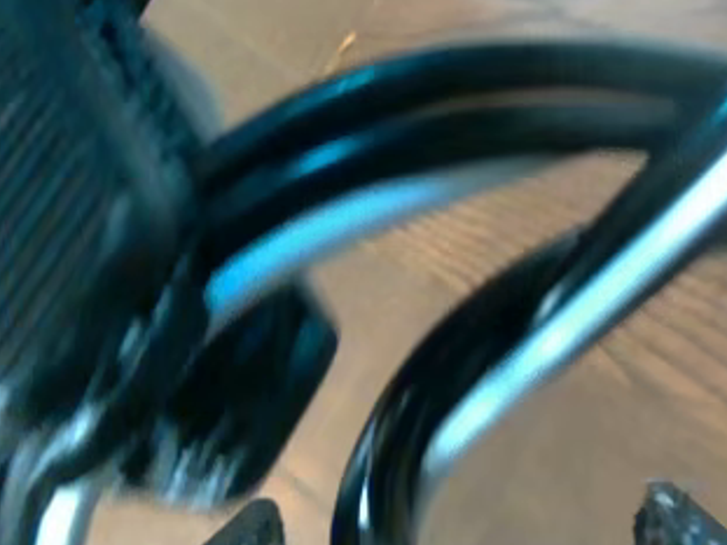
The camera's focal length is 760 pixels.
hey which is further back, the spot at pixel x=38, y=265 or the spot at pixel x=700, y=319
A) the spot at pixel x=700, y=319 B) the spot at pixel x=38, y=265
A) the spot at pixel x=700, y=319
I want to know how far the spot at pixel x=700, y=319 is from the spot at pixel x=454, y=504.
A) 641 millimeters B) 1187 millimeters C) 346 millimeters D) 187 millimeters
D) 187 millimeters
Please identify which of the spot at pixel x=587, y=183 and the spot at pixel x=300, y=499 is nearest the camera.
A) the spot at pixel x=587, y=183 B) the spot at pixel x=300, y=499
A) the spot at pixel x=587, y=183
From the camera's point of view, which is nearer: the spot at pixel x=370, y=108 or the spot at pixel x=330, y=66?
A) the spot at pixel x=370, y=108 B) the spot at pixel x=330, y=66
A) the spot at pixel x=370, y=108
I want to know how far the spot at pixel x=454, y=504 is from the camera.
A) 324 millimeters B) 226 millimeters C) 464 millimeters D) 157 millimeters
C) 464 millimeters
